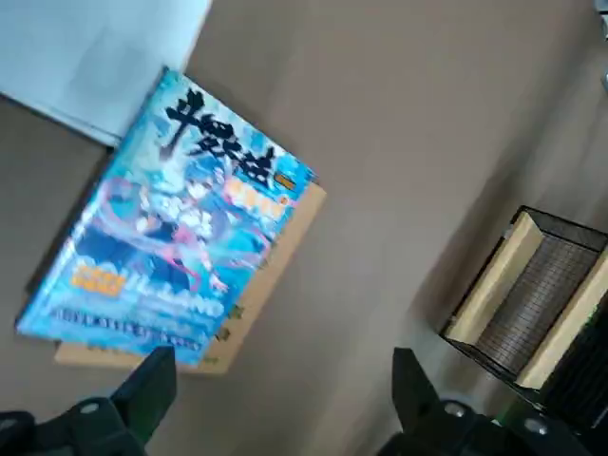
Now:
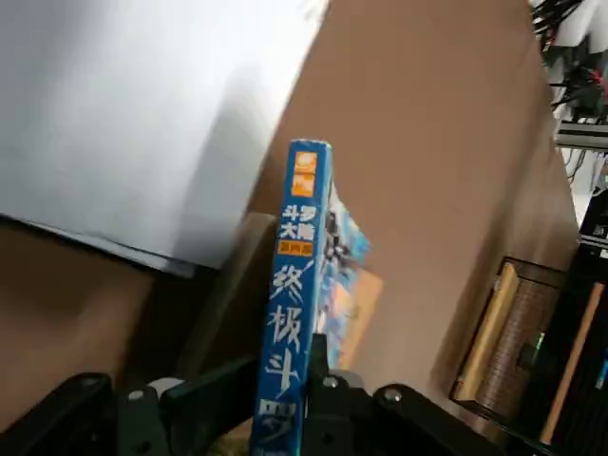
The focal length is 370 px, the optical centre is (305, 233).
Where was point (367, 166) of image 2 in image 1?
[311, 78]
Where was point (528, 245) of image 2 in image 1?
[566, 200]
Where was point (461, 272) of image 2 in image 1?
[452, 208]
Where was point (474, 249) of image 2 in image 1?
[473, 187]
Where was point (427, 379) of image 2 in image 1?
[407, 306]
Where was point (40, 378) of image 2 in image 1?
[9, 196]
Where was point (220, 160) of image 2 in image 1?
[145, 53]
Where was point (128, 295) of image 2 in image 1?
[73, 151]
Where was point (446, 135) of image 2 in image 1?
[423, 58]
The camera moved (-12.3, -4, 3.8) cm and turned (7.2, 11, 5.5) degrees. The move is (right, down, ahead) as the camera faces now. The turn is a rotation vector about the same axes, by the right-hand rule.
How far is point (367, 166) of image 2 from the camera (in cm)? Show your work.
Match in image 1: (311, 78)
Lens distortion: small
With the camera's turn undone = (311, 78) rotated by (-7.2, -11, -5.5) degrees = (228, 131)
Disparity in x = 228 - 367 = -139 px
Pixels from centre = 228 - 305 = -77 px
Depth = (focal length × move right - pixels from centre × move ahead) / disparity = (370 × (-12.3) - (-77) × 3.8) / (-139) = (-4551 - (-292.6)) / (-139) = -4258.4 / (-139) = 30.6 cm
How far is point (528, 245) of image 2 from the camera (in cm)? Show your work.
Match in image 1: (566, 200)
Lens distortion: small
With the camera's turn undone = (566, 200) rotated by (-7.2, -11, -5.5) degrees = (468, 229)
Disparity in x = 468 - 528 = -60 px
Pixels from centre = 468 - 305 = 163 px
Depth = (focal length × move right - pixels from centre × move ahead) / disparity = (370 × (-12.3) - 163 × 3.8) / (-60) = (-4551 - 619.4) / (-60) = -5170.4 / (-60) = 86.2 cm
